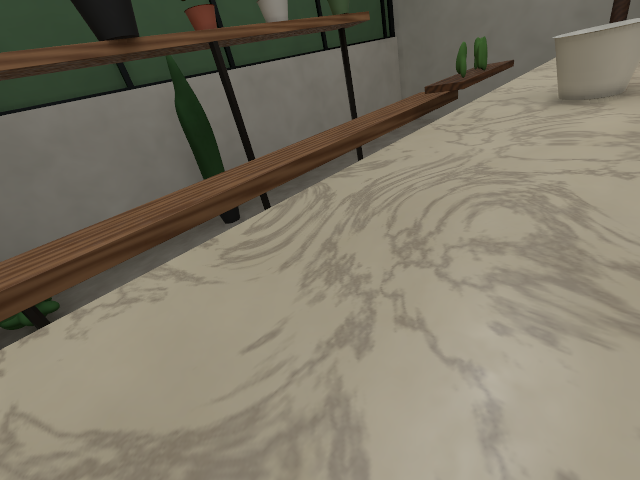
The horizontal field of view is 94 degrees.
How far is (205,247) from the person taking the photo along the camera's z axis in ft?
1.931

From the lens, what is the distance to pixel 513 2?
12.347 feet

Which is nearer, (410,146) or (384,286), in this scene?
(384,286)

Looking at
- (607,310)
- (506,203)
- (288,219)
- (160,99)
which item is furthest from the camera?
(160,99)

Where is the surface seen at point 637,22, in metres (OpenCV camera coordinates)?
(0.818, -0.561, 0.766)

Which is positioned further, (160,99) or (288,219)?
(160,99)

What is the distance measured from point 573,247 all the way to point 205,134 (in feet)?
9.166

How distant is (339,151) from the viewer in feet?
5.160

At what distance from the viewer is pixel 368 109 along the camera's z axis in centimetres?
490.9

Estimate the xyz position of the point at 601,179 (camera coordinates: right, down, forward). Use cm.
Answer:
(46.2, -9.9, 48.7)

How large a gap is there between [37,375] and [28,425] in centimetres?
8.4

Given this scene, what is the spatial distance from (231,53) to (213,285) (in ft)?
11.849

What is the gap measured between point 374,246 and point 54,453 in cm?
42.2

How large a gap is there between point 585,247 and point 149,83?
3481 millimetres

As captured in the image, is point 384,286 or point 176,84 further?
point 176,84

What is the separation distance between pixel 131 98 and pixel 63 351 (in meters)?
3.081

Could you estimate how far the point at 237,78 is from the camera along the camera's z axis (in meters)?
3.348

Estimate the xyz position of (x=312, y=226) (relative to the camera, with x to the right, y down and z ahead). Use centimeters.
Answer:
(-1.4, -2.6, 56.7)

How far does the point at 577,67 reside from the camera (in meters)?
0.880

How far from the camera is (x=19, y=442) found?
29.3cm

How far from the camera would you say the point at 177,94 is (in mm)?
2482

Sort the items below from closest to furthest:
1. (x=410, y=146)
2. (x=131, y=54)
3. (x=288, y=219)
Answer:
(x=288, y=219)
(x=410, y=146)
(x=131, y=54)

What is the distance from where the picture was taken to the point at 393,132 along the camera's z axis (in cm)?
495.8
